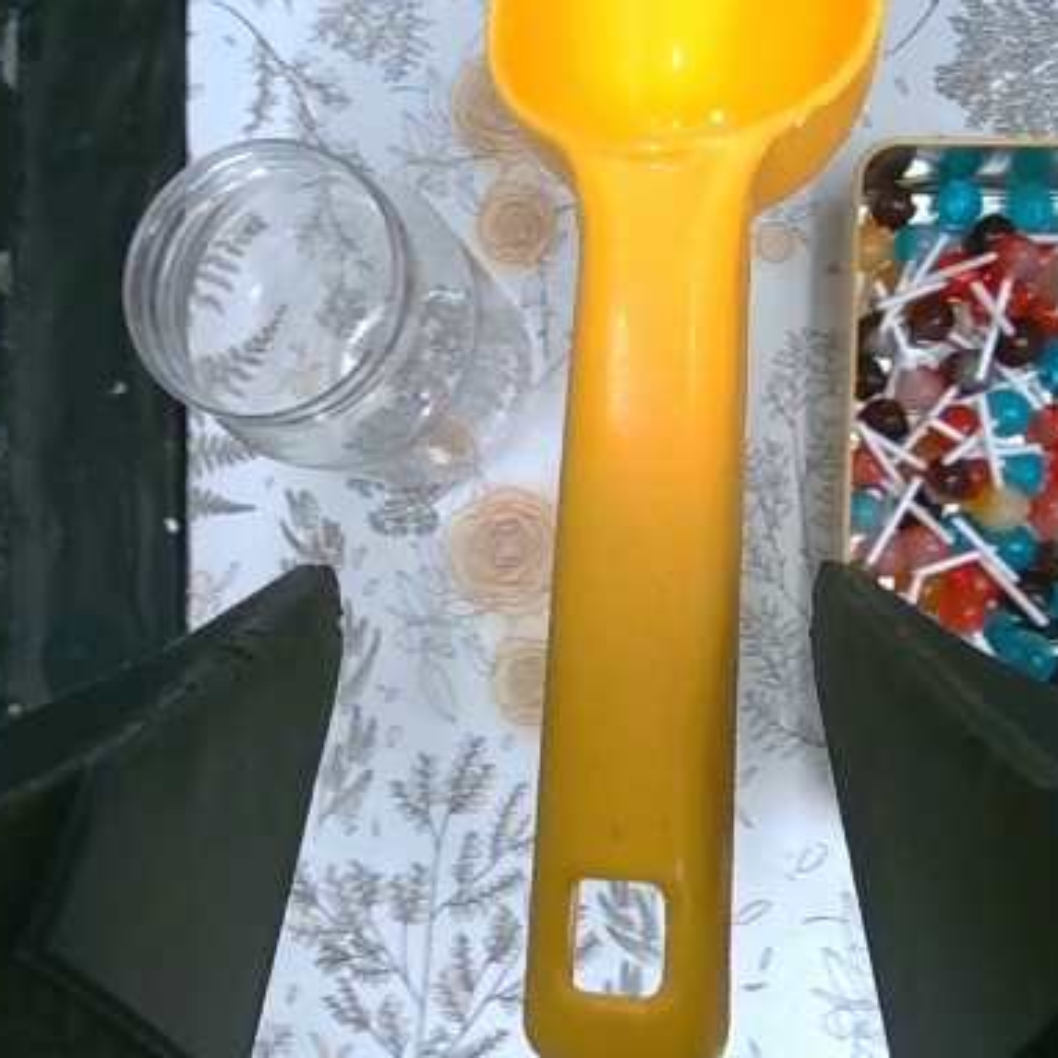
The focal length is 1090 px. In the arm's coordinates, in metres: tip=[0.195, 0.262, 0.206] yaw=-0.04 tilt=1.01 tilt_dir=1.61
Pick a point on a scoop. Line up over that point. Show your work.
Scoop: at (685, 9)
Where the gripper would land: (575, 589)
Offset right in the picture ~ 0.016 m
Offset up in the picture ~ 0.098 m
Picture right, in the arm's axes = (cos(yaw), sin(yaw)) = (cos(-0.04), sin(-0.04)) = (0.999, -0.040)
Picture up, in the arm's axes = (-sin(yaw), cos(yaw)) = (0.040, 0.999)
Move = offset right * picture right + offset up * picture up = 0.016 * (0.999, -0.040) + 0.098 * (0.040, 0.999) = (0.020, 0.097) m
Goal = tip + move = (0.195, 0.262) + (0.020, 0.097) = (0.215, 0.359) m
Distance to move = sqrt(0.020**2 + 0.097**2) = 0.099 m
Lined up already (within 0.02 m)? 0.099 >= 0.02, so no
